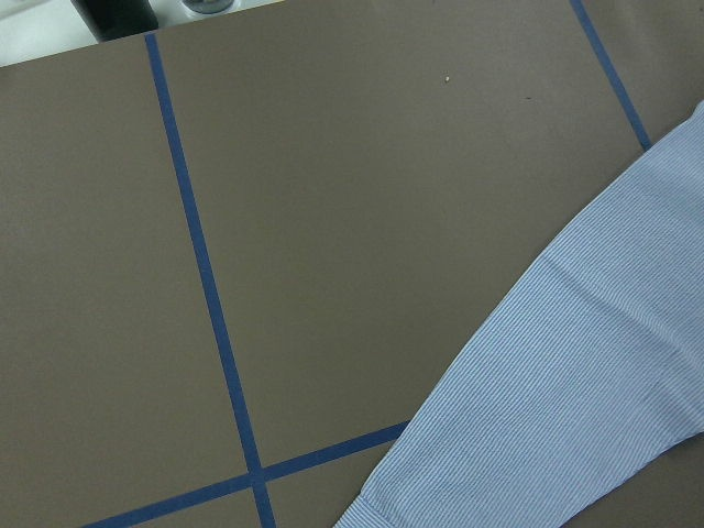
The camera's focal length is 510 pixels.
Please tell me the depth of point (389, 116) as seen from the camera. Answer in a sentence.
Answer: I'd say 45.9 cm.
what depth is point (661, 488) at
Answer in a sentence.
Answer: The camera is 38.6 cm from point (661, 488).
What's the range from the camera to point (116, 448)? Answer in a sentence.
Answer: It's about 38.2 cm away.
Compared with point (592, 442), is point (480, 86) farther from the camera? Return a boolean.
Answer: true
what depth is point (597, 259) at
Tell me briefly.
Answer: Close to 43.0 cm.
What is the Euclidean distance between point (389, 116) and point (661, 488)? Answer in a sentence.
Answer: They're about 37.2 cm apart.
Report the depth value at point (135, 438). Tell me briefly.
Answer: About 38.4 cm from the camera.
